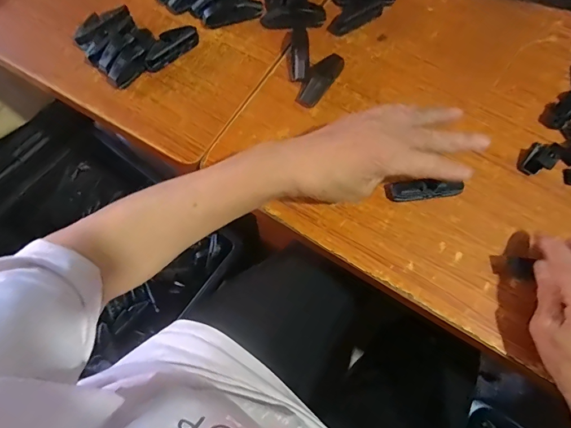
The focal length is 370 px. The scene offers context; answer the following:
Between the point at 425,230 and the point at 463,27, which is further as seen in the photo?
the point at 463,27

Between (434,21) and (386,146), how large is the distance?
25.5 cm

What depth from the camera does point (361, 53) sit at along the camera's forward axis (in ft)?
1.469

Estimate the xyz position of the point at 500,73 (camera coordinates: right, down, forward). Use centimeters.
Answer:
(25.4, -16.6, 43.7)

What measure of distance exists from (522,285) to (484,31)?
31.4 cm

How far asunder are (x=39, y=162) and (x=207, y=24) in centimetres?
55.2

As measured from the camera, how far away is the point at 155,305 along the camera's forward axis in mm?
651

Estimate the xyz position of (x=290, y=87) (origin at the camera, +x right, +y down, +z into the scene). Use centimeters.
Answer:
(0.6, -14.6, 42.9)

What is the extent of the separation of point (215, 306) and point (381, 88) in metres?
0.331

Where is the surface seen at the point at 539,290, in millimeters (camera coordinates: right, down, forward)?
(226, 68, 328)

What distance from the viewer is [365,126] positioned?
1.068 ft

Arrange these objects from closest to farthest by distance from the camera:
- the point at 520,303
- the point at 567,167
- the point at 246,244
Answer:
the point at 520,303, the point at 567,167, the point at 246,244

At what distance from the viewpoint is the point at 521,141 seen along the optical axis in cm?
40.5

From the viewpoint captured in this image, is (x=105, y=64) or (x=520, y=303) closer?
(x=520, y=303)

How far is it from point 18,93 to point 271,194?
0.691 metres

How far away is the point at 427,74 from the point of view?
0.439 metres

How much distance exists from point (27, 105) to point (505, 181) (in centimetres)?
84.6

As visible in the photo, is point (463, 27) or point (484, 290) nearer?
point (484, 290)

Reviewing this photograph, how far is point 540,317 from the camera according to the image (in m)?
0.312

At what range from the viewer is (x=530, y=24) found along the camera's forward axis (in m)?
0.460

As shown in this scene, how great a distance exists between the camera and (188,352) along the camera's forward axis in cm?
41.1

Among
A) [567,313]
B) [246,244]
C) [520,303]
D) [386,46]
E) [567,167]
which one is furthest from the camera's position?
[246,244]

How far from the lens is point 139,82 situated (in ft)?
1.425
